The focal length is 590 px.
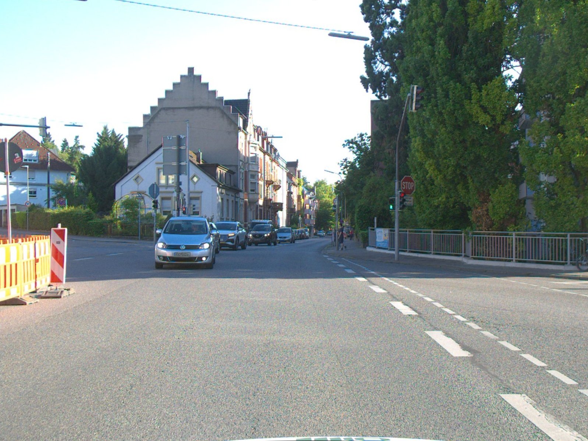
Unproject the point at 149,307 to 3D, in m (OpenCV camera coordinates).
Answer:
(-2.47, 1.42, 10.22)

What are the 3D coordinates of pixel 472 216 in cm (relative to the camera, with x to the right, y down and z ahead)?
(777, -18, 2558)

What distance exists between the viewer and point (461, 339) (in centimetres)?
758

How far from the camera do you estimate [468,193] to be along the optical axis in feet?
84.8

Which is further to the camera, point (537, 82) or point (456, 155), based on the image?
point (456, 155)

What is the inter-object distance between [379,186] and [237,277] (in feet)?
97.2

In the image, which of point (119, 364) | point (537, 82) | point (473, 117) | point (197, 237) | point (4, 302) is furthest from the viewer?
point (473, 117)

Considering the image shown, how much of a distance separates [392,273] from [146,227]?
113 feet

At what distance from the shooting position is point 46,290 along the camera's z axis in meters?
12.3

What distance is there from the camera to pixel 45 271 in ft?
39.2

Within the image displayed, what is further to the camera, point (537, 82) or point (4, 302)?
point (537, 82)

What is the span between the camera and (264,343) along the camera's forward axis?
23.9 feet

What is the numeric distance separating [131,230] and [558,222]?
35601mm

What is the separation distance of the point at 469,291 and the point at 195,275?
6967 millimetres

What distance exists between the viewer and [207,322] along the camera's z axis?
8.75 metres

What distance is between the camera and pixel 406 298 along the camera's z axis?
11.5 meters

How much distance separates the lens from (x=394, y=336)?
780cm

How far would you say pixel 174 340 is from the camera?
742cm

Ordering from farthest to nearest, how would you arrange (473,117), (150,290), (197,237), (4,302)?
(473,117) → (197,237) → (150,290) → (4,302)

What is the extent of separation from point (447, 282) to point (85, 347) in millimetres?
10597

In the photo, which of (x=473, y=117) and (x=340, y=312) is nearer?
(x=340, y=312)

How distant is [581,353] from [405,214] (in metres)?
27.1

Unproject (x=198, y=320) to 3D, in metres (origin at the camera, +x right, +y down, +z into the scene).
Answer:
(-1.41, 1.41, 8.83)
